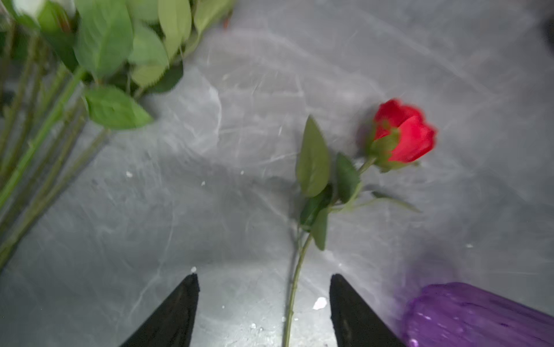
To grab the dark purple vase, should the operator jog the gripper to the right or left, as seen in the camera image?

Right.

If the photo were a map with north at the top, would the red rose at (402, 140) be south of the dark purple vase?

No.

If the gripper's lateral error is its position minus the red rose at (402, 140)'s, with rightward positive in the camera view, is that error negative or positive?

Negative.

Which image half, right or left, should the arm drop a lid in so it is on the other side from the dark purple vase?

Left.

